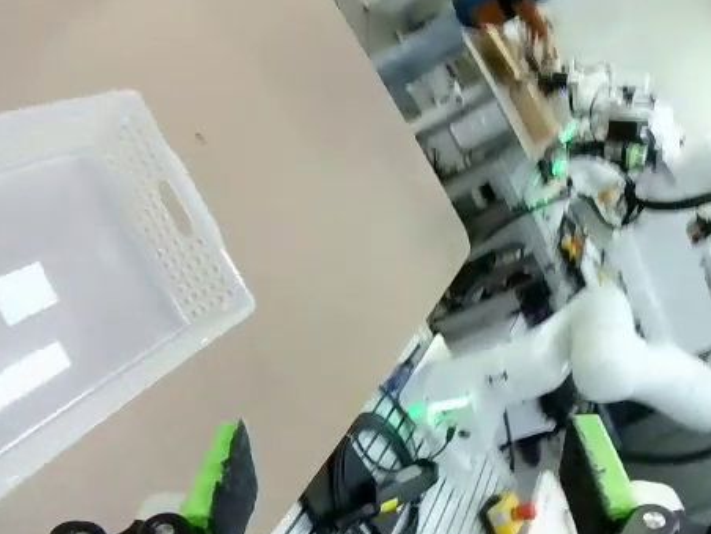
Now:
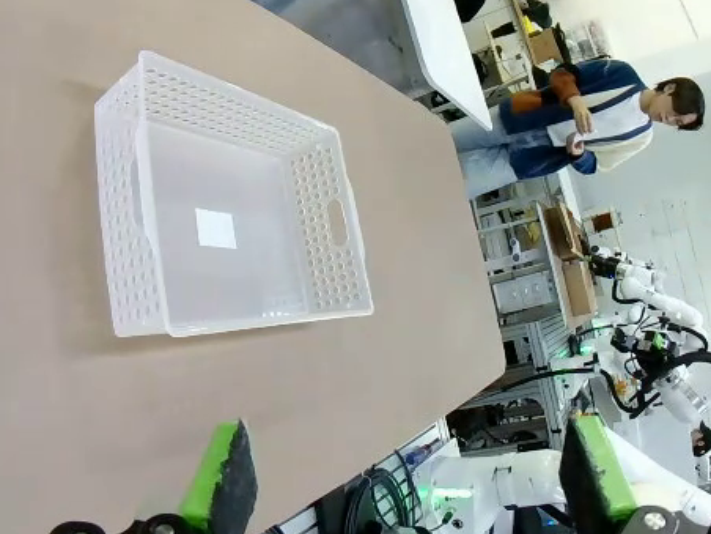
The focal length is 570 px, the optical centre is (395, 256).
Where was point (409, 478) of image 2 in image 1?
[397, 405]
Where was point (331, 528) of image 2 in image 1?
[320, 508]
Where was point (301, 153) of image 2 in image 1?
[108, 135]
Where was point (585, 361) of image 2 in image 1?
[560, 187]
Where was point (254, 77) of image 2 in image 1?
[26, 65]
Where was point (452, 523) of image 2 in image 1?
[458, 436]
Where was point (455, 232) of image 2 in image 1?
[365, 118]
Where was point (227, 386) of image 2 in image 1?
[105, 479]
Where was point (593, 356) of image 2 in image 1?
[567, 180]
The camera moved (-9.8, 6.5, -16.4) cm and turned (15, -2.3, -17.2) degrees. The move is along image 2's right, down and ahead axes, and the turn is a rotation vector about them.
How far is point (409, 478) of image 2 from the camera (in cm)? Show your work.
Match in image 1: (397, 405)
Lens distortion: too large to triangulate
Depth ≈ 101.6 cm
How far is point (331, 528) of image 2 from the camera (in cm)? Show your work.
Match in image 1: (320, 508)
Lens distortion: too large to triangulate
Depth ≈ 75.3 cm
